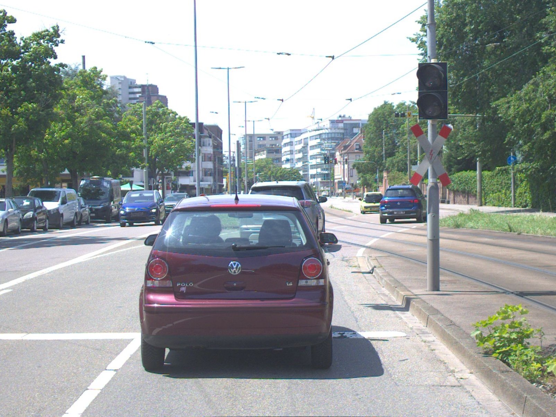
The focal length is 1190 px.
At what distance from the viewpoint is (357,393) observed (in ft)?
29.6

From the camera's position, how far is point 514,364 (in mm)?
9557

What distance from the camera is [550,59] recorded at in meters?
56.5

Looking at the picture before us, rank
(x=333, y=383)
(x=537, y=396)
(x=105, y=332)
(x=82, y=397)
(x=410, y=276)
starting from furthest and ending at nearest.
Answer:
(x=410, y=276) → (x=105, y=332) → (x=333, y=383) → (x=82, y=397) → (x=537, y=396)

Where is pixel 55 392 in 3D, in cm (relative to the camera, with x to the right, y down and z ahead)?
(-168, 138, 901)

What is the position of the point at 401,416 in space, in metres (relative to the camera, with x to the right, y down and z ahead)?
(0.85, 1.42, 8.18)

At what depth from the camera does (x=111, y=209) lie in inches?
2668

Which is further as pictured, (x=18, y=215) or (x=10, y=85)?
(x=10, y=85)

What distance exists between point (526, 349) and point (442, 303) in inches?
183

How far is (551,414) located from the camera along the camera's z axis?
24.4ft

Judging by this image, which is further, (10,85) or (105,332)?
(10,85)

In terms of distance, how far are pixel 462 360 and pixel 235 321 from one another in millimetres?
2585

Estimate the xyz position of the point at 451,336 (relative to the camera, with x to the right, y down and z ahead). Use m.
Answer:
(1.69, 1.24, 11.59)

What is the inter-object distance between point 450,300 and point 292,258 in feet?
19.5

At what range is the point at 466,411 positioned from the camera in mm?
8274

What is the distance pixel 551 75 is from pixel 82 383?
48034 millimetres

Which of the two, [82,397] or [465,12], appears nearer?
[82,397]

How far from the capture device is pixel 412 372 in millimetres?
9950

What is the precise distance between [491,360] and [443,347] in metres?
1.67

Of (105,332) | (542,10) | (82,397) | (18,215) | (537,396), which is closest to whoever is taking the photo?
(537,396)

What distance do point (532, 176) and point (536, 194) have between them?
1.23 m

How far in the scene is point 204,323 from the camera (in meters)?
8.80

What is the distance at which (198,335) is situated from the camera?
30.0 feet
